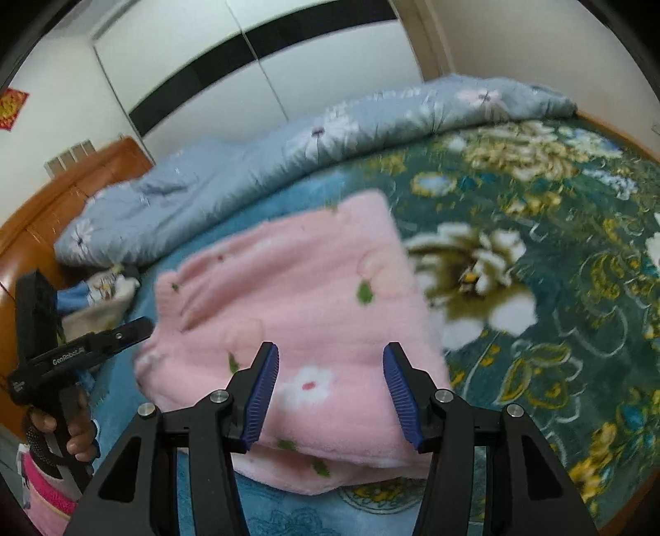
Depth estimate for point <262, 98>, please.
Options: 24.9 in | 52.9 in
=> 52.9 in
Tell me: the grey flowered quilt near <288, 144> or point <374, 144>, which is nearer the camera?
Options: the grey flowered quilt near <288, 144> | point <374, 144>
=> point <374, 144>
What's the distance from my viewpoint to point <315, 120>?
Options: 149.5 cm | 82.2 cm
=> 82.2 cm
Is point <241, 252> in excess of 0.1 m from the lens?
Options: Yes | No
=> Yes
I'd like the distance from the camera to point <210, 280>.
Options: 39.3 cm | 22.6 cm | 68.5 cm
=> 22.6 cm
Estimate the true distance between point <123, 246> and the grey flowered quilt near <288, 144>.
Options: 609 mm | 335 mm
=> 609 mm
